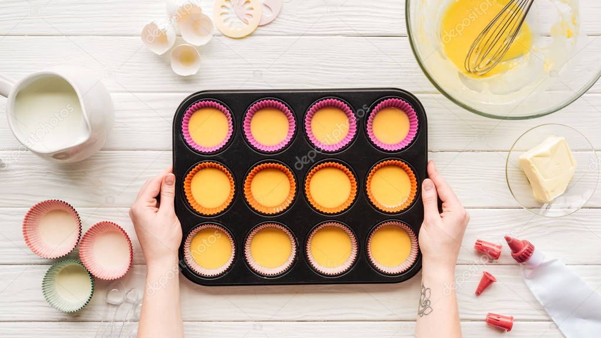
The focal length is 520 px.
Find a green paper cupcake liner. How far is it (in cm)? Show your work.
Position in the image: (56, 288)
Edges: (61, 260), (70, 313)
Size in the image = sqrt((70 - 61)^2 + (313 - 260)^2) = 54 px
Actual size: about 7.0 cm
Depth = focal length * actual size / size in the image = 520 * 7.0 / 54 = 67.4 cm
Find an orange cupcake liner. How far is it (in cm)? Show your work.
Position in the image: (91, 254)
Edges: (92, 226), (114, 279)
Size in the image = sqrt((114 - 92)^2 + (279 - 226)^2) = 57 px
Actual size: about 7.7 cm
Depth = focal length * actual size / size in the image = 520 * 7.7 / 57 = 70.2 cm
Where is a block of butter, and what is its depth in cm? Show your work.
Position in the image: (549, 168)
Edges: (543, 203), (554, 136)
Size in the image = sqrt((554 - 543)^2 + (203 - 136)^2) = 68 px
Actual size: about 8.9 cm
Depth = focal length * actual size / size in the image = 520 * 8.9 / 68 = 68.1 cm
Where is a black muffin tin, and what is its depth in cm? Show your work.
Position in the image: (299, 167)
Edges: (177, 191), (425, 177)
Size in the image = sqrt((425 - 177)^2 + (191 - 177)^2) = 248 px
Actual size: about 32.7 cm
Depth = focal length * actual size / size in the image = 520 * 32.7 / 248 = 68.6 cm
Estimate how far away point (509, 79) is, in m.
0.631
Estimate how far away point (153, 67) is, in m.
0.709
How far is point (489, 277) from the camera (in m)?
0.696
